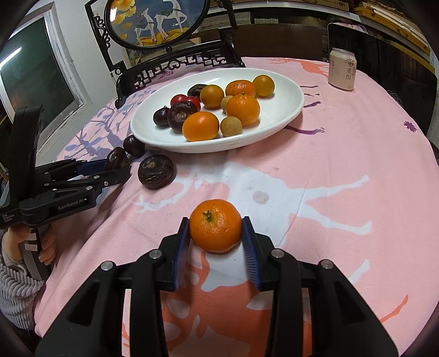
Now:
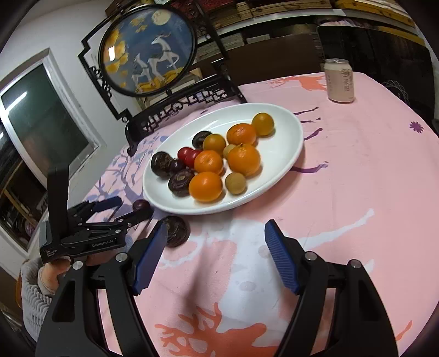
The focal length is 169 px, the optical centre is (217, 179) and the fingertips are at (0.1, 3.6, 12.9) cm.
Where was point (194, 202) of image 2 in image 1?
[186, 140]
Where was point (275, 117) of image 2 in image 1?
[276, 82]
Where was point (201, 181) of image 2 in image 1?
[197, 119]
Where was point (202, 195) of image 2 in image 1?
[196, 133]
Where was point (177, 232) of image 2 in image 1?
[163, 170]
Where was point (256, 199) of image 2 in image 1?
[253, 145]
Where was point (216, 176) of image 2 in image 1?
[213, 116]
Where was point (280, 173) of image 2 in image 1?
[279, 124]
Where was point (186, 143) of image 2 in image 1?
[182, 93]
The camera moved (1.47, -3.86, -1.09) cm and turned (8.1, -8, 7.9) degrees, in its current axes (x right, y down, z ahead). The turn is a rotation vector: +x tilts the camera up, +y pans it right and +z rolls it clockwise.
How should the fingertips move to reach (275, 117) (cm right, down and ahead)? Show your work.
Same point in image 1: (276, 82)
Lens distortion: too large to triangulate
Depth ≈ 26.0 cm
Right of the camera ≈ 9.8 cm
Down from the camera ≈ -10.4 cm
Offset = (right, down, depth) − fingertips = (9.8, -10.4, 26.0) − (0.1, 3.6, 12.9) = (9.7, -14.0, 13.1) cm
Would the fingertips close on that exact spot? no
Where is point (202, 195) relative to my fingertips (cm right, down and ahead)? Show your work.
Same point in image 1: (196, 133)
Lens distortion: small
With the camera's turn undone = (196, 133) rotated by (-8.1, 8, -7.9) degrees = (216, 160)
Disparity in y = 160 − 195 = -35 px
Pixels from centre = 160 − 179 = -19 px
Depth = (focal length × move down − pixels from centre × move ahead) / disparity = (169 × (-3.86) − (-19) × (-1.09)) / (-35) = (-652.34 − 20.71) / (-35) = -673.05 / (-35) = 19.2 cm
Right of the camera = (x − centre x) × depth / focal length = (202 − 217) × 19.2 / 169 = -1.7 cm
Down from the camera = (y − centre y) × depth / focal length = (195 − 179) × 19.2 / 169 = 1.8 cm
Offset = (right, down, depth) − fingertips = (-1.7, 1.8, 19.2) − (0.1, 3.6, 12.9) = (-1.8, -1.8, 6.3) cm
Would the fingertips close on that exact spot? no
